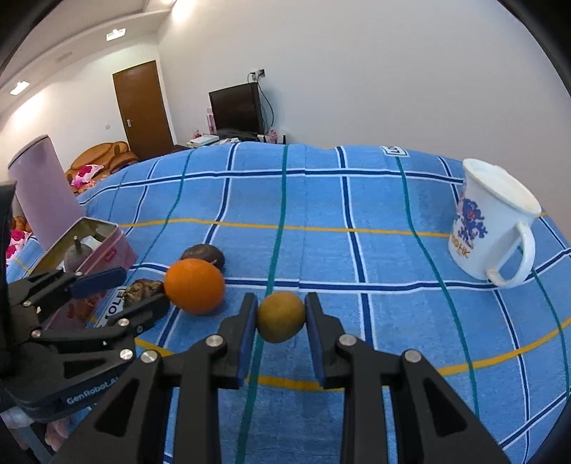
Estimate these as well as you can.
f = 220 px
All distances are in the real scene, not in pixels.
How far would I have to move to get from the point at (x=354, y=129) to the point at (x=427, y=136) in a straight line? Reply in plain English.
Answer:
It's about 45.4cm.
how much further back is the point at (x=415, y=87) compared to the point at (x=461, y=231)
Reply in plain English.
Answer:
53.7cm, approximately.
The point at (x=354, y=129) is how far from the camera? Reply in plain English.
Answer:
That's 111.6cm.
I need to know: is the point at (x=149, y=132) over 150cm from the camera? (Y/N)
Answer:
Y.
